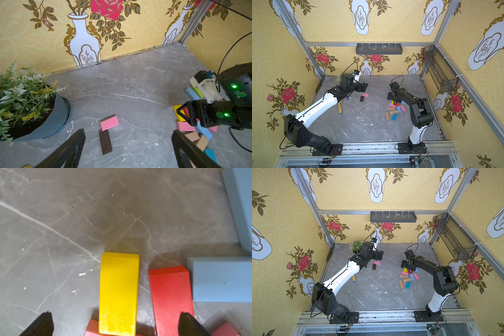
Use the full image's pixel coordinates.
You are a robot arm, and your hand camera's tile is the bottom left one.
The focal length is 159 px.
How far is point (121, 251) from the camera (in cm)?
14.2
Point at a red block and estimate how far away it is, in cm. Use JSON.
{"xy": [169, 308], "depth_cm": 12.5}
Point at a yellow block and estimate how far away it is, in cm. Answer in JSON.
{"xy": [119, 294], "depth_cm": 13.0}
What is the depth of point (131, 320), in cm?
13.1
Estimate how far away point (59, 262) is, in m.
0.15
